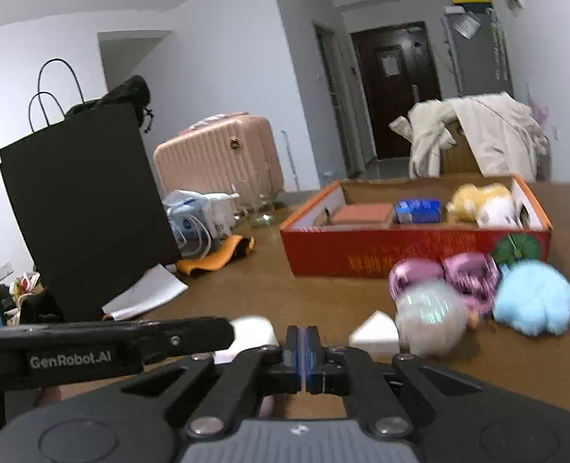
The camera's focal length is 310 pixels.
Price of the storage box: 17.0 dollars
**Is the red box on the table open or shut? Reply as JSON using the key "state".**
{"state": "open"}

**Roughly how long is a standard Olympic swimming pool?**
50 metres

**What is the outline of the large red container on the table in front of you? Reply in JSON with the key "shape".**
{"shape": "rectangular"}

**How far away from the viewer does the black paper bag at pixel (85, 208) sit? Use centimetres. Reply in plain English.**
42.1 cm.

**Compare the depth of the pink suitcase at pixel (220, 157) and the spot at (224, 88). Which is farther? Reply in plain English.**
That would be the spot at (224, 88).

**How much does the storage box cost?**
The storage box costs 17.0 dollars.

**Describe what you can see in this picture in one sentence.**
A dark gripper reaches over a wooden table holding a red box of items, some bunched-up purple and blue things and a black bag, with a pink suitcase, a chair draped in white cloth and a dark door further back.

